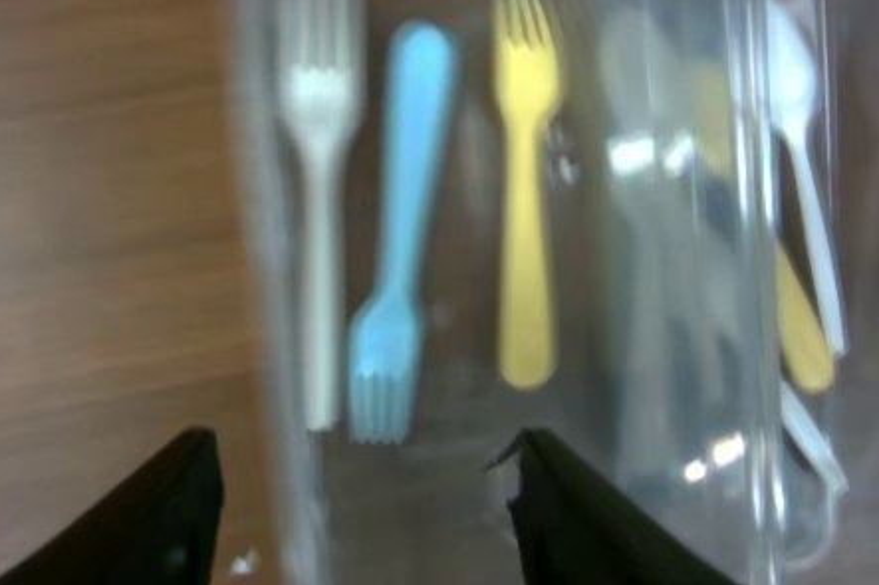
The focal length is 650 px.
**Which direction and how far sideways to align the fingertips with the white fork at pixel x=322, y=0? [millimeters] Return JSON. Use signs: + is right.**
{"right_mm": -20}

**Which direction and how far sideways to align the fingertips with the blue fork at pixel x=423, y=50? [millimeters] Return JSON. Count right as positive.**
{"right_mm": 20}

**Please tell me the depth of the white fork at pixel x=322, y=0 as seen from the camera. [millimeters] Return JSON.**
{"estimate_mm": 248}

